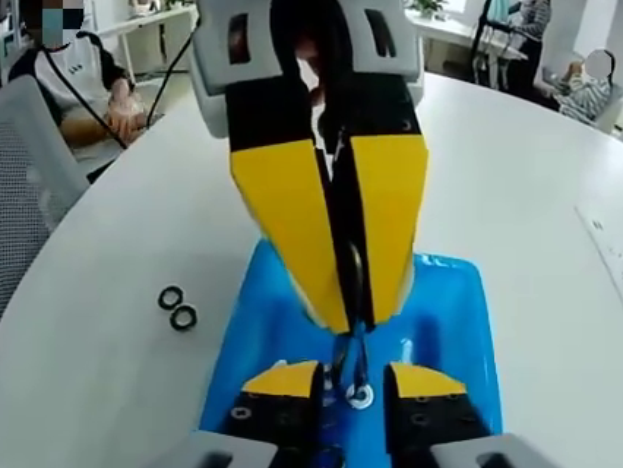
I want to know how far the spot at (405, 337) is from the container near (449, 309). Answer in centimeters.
about 3.2cm
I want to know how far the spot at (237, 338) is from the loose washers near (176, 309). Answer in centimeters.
about 7.9cm
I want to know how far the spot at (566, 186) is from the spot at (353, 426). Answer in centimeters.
about 41.1cm
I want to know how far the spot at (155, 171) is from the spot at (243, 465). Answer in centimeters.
about 30.9cm
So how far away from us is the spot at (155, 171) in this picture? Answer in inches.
about 11.7in
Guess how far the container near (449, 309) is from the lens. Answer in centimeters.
about 16.7cm
